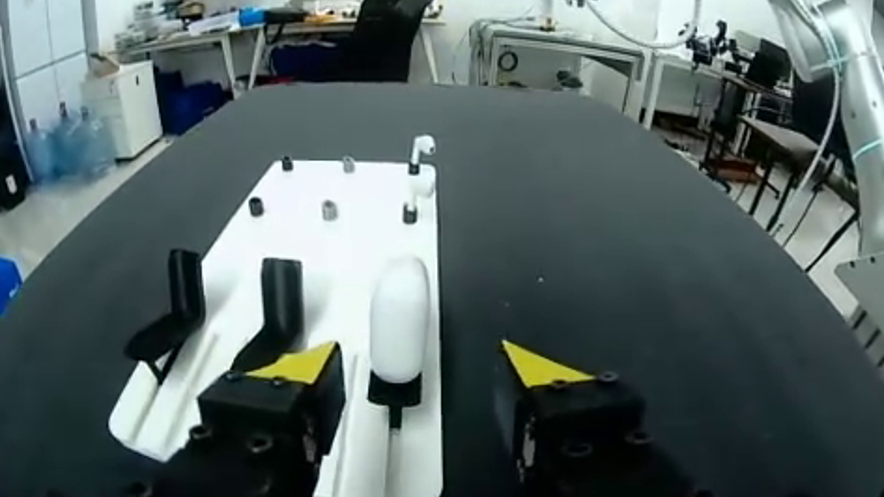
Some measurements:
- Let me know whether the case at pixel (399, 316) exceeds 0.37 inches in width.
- yes
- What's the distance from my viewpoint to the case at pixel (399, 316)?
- about 5.6 inches
